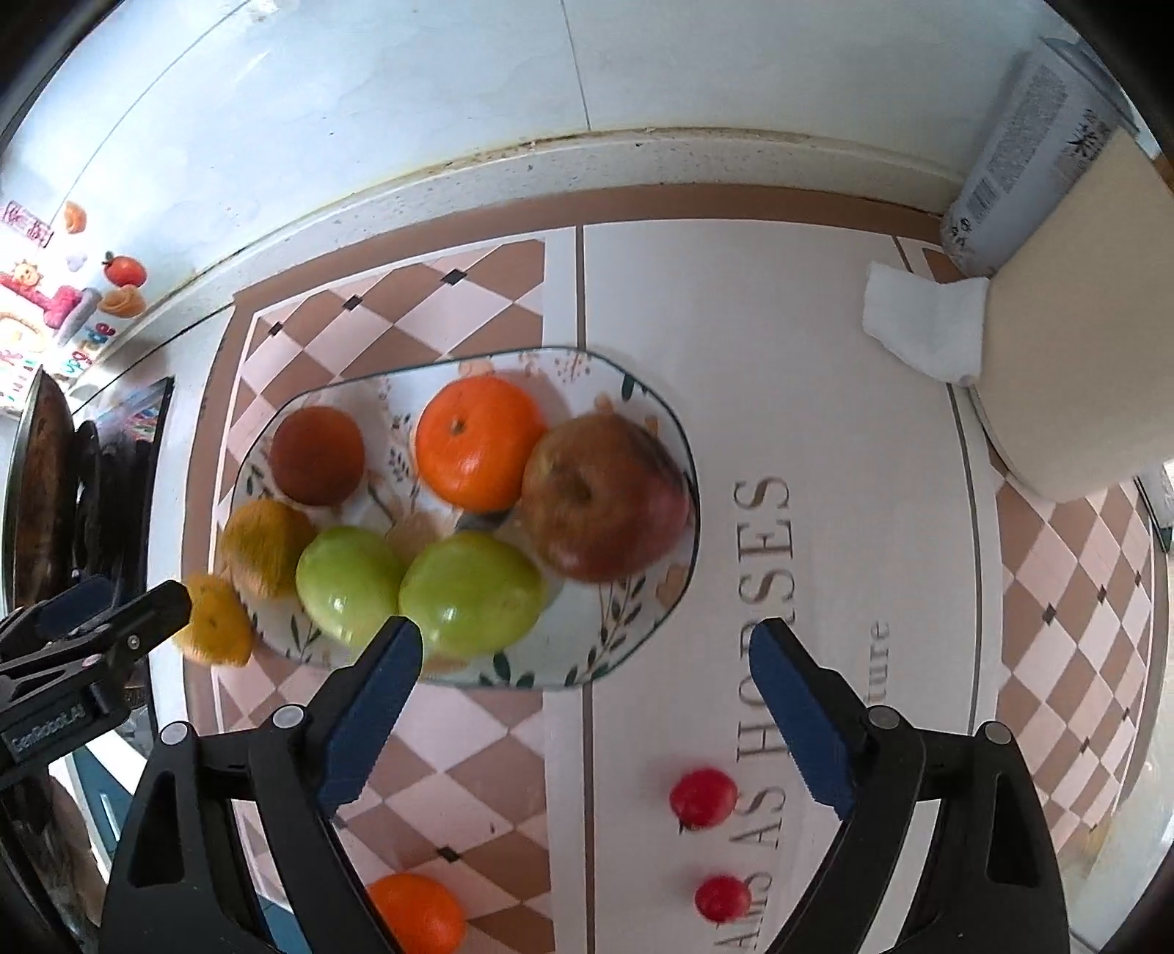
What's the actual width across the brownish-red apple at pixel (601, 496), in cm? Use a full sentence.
The breadth of the brownish-red apple at pixel (601, 496) is about 6 centimetres.

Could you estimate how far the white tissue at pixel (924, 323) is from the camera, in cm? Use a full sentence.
The range from the camera to the white tissue at pixel (924, 323) is 20 centimetres.

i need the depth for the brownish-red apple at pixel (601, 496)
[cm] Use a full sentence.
The distance from the camera to the brownish-red apple at pixel (601, 496) is 16 centimetres.

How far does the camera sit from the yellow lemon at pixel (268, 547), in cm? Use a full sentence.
The camera is separated from the yellow lemon at pixel (268, 547) by 19 centimetres.

